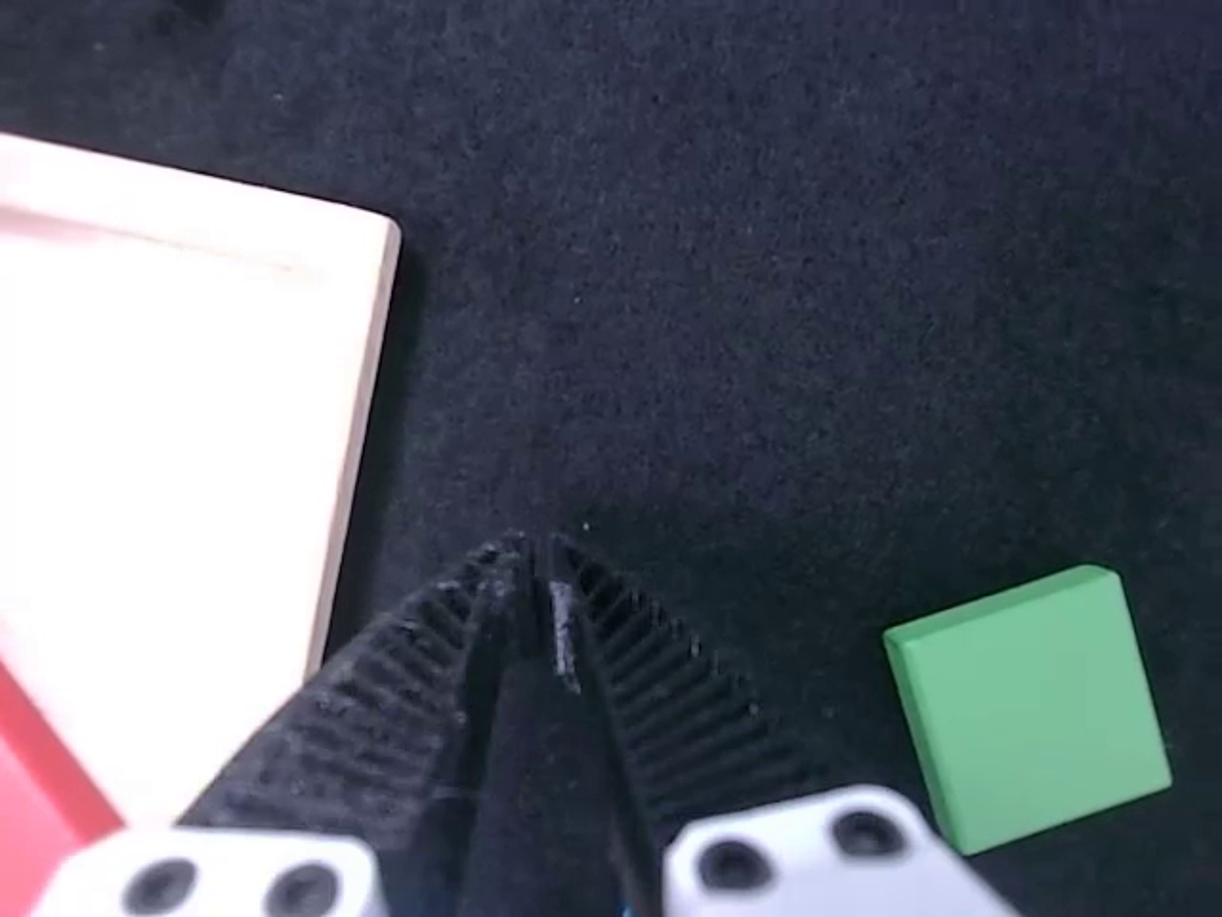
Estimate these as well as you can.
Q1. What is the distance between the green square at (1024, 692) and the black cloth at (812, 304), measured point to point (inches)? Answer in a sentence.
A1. From the green square at (1024, 692) to the black cloth at (812, 304) it is 2.6 in.

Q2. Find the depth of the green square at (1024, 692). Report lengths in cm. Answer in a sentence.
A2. The z-distance from the camera to the green square at (1024, 692) is 13.1 cm.

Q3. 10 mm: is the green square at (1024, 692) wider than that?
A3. yes

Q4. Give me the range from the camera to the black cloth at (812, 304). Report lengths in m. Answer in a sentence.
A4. The distance from the camera to the black cloth at (812, 304) is 0.137 m.

